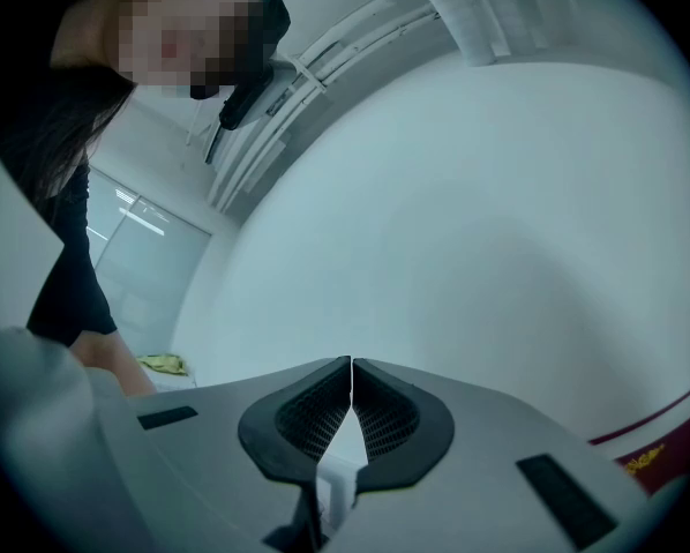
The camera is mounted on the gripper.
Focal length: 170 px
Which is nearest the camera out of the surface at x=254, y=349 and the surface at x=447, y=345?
The surface at x=447, y=345.
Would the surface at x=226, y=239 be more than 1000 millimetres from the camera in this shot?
Yes.
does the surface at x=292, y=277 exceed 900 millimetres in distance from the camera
No.
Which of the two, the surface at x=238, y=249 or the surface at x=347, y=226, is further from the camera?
The surface at x=238, y=249.
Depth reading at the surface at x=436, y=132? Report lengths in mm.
Roughly 306 millimetres.
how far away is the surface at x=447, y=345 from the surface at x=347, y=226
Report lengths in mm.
Roughly 313 millimetres.
